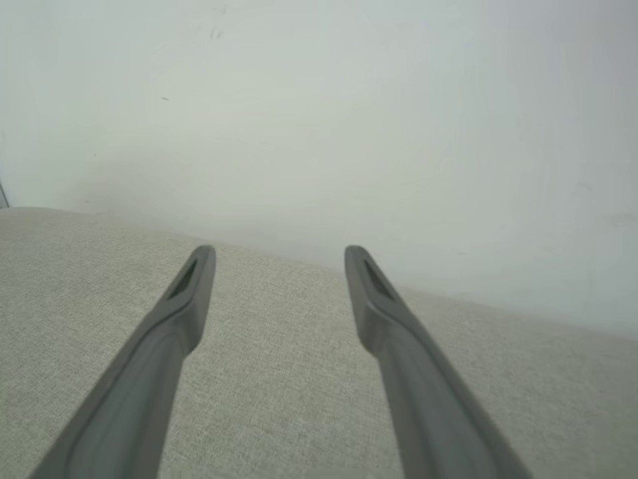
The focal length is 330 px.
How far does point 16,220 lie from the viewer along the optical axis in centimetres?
42.9

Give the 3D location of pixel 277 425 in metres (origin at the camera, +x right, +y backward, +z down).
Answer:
(-0.026, -0.198, 0.115)

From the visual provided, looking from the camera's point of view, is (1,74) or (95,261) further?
(1,74)

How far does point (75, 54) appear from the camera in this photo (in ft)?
1.739

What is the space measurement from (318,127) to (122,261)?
31.6cm

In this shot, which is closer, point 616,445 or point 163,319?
point 163,319

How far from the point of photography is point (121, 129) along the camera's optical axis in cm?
56.8

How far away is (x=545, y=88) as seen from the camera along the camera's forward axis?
1.265 ft

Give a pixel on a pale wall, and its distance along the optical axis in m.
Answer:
(317,120), 0.466 m

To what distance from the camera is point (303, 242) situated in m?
0.557

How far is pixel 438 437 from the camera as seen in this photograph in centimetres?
6.0

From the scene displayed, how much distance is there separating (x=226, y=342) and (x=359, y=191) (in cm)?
31.4

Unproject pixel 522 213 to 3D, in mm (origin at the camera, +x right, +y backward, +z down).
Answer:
(257, -445, -34)

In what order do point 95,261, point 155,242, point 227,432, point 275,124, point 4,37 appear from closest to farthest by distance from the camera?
point 227,432, point 95,261, point 155,242, point 275,124, point 4,37

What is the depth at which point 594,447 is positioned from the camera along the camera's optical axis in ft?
0.695

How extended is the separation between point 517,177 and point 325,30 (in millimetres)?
304

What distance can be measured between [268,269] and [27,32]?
69.5 centimetres

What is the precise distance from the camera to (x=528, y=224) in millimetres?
448
